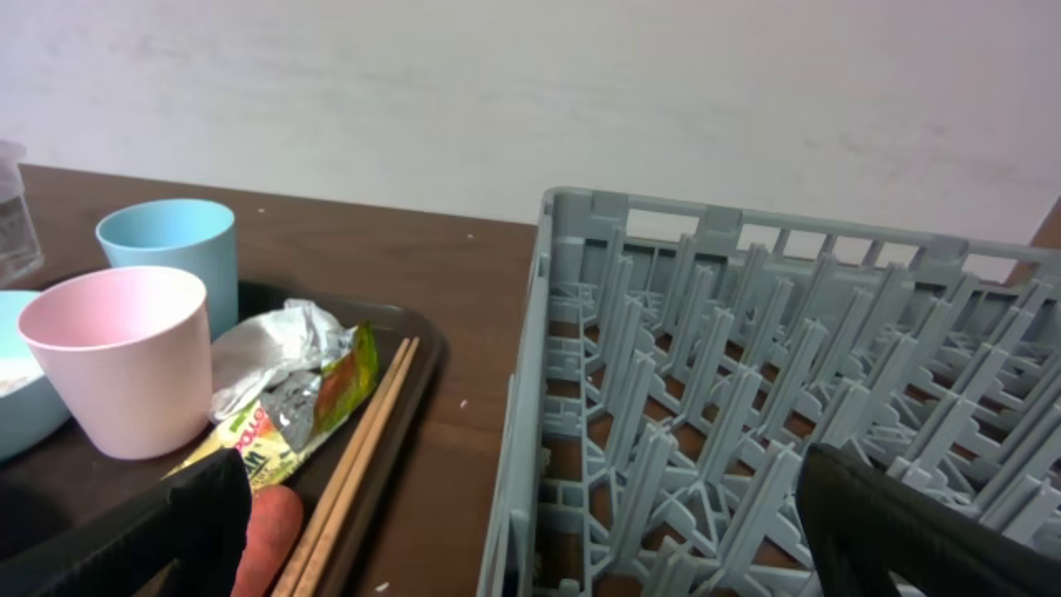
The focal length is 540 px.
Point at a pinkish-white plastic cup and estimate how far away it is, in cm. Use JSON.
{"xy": [116, 325], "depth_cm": 29.1}
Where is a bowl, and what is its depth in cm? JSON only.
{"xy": [35, 413], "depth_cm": 27.6}
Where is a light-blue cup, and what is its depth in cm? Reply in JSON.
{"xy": [174, 232], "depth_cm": 35.9}
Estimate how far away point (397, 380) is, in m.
0.354
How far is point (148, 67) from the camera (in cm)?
55.3
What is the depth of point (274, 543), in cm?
22.6
